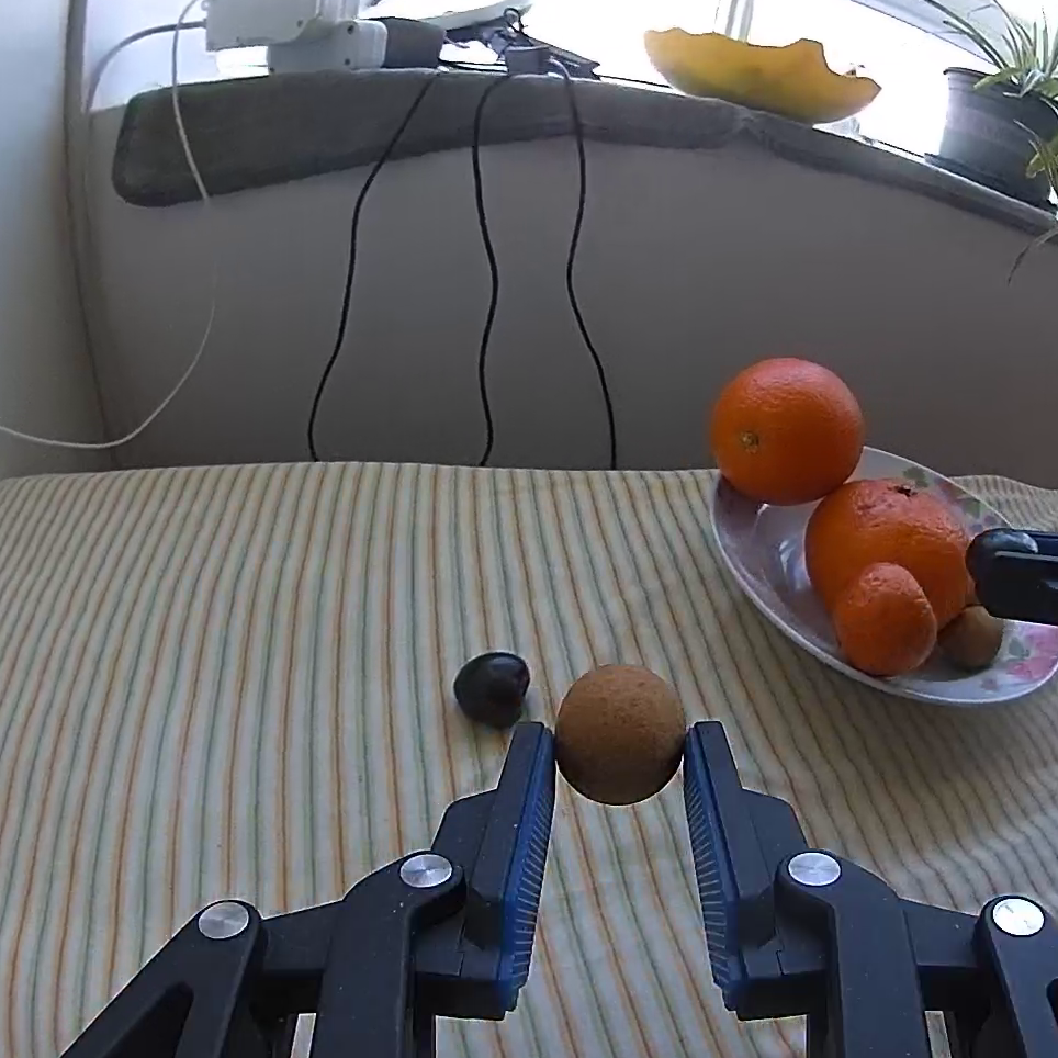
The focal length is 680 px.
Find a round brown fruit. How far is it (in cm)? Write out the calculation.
Pixel: (622, 722)
Opposite edges: (620, 665), (620, 805)
Span in pixels = 805 − 665 = 140 px
True span ≈ 2.4 cm
Distance = focal length × true span / span in pixels = 680 × 2.4 / 140 = 11.7 cm
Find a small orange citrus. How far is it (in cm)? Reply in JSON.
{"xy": [787, 430], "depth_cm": 25.2}
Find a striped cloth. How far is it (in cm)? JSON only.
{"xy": [166, 693], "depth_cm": 19.8}
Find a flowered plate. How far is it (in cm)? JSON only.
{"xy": [756, 535], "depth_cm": 29.5}
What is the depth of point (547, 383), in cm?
46.7
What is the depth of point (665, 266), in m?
0.43
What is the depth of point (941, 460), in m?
0.60
